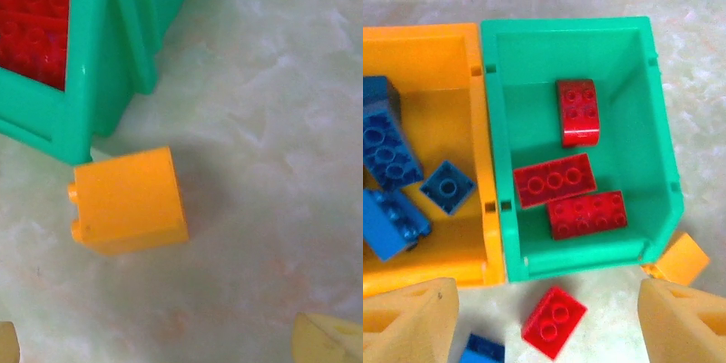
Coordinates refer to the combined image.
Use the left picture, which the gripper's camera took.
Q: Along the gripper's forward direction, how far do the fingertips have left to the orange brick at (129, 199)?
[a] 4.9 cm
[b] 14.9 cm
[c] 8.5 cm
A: [a]
